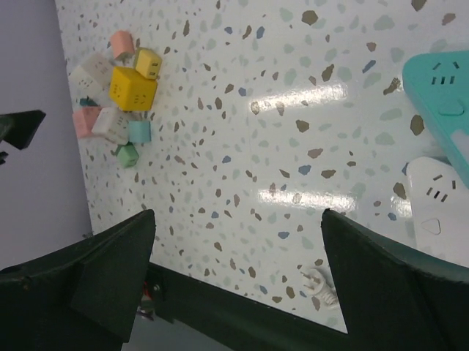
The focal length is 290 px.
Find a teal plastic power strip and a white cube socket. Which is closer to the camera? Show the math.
Teal plastic power strip: pixel (435, 78), depth: about 24.2 cm
White cube socket: pixel (111, 126), depth: about 55.1 cm
Depths: 24.2 < 55.1
Closer: teal plastic power strip
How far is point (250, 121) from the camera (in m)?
0.417
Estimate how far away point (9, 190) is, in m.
0.716
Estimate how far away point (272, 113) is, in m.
0.393
